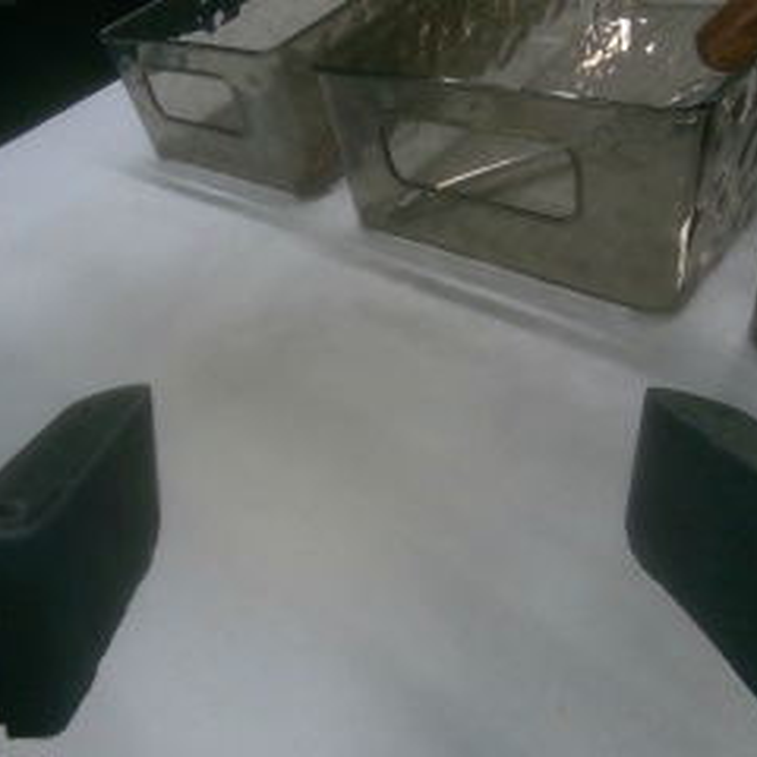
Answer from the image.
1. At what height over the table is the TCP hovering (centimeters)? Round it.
9 cm
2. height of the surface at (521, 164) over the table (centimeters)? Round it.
5 cm
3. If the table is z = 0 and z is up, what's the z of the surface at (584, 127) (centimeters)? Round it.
7 cm
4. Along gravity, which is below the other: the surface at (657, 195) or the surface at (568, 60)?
the surface at (568, 60)
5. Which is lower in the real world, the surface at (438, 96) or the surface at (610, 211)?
the surface at (610, 211)
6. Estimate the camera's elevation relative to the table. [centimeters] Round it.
18 cm
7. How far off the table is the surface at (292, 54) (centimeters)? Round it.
7 cm
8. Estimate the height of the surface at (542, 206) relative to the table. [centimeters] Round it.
3 cm
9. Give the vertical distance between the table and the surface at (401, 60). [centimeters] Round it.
5 cm
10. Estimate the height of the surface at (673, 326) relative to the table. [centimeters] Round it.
0 cm
